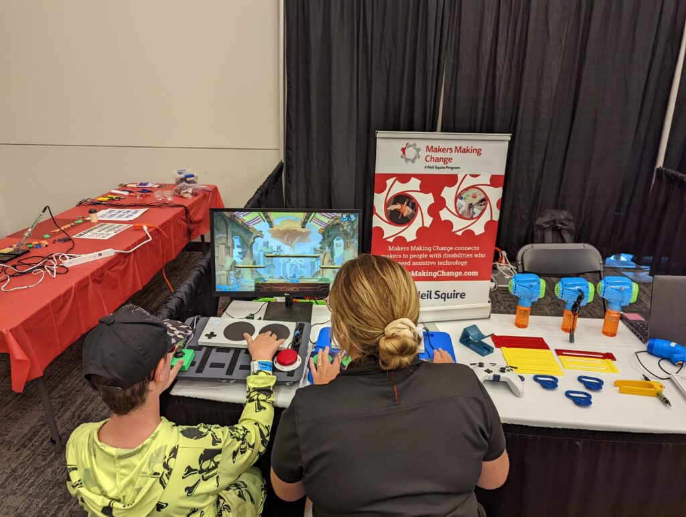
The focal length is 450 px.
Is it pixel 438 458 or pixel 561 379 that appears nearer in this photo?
pixel 438 458

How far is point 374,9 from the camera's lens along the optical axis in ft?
11.6

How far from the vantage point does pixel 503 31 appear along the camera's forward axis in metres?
3.54

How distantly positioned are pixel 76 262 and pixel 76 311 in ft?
1.00

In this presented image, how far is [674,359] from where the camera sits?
1.57 meters

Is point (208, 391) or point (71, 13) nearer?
point (208, 391)

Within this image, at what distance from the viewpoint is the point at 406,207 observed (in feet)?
6.36

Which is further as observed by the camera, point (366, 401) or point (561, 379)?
point (561, 379)

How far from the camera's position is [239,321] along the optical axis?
164cm

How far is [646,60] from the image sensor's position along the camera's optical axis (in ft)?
11.8

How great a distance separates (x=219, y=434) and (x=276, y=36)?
3.58 meters

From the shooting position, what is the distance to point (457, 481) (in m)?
0.93

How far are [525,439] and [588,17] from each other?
3.54m

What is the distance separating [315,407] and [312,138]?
3.28 meters

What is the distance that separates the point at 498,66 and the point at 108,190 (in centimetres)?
372

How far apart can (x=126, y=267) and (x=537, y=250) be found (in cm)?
234

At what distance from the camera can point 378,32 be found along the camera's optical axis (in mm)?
3588

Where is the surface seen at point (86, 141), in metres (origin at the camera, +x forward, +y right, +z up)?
(4.22, -2.40, 1.10)

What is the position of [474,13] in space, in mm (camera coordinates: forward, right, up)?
(3514, 1028, 1909)

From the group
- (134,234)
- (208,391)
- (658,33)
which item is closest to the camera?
(208,391)

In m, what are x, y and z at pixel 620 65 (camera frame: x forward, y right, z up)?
(3.65, 2.24, 1.56)

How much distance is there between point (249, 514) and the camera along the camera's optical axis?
4.22 feet

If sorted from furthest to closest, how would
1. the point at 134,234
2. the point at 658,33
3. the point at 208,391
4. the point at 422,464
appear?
the point at 658,33, the point at 134,234, the point at 208,391, the point at 422,464
